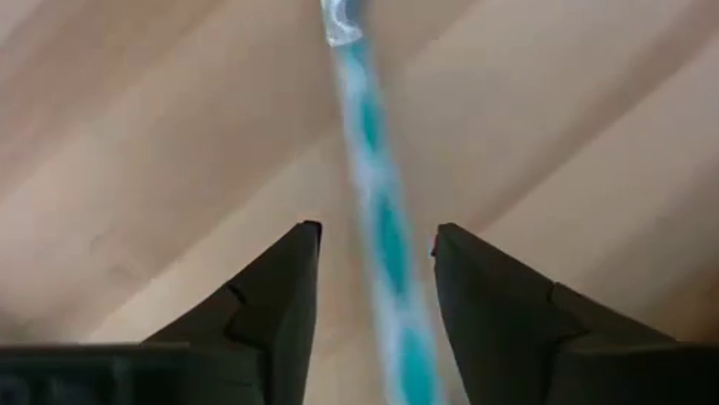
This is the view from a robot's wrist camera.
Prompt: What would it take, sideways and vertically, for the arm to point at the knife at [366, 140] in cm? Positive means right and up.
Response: -0.4, 1.7

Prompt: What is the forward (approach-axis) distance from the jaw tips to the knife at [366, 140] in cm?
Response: 2.8

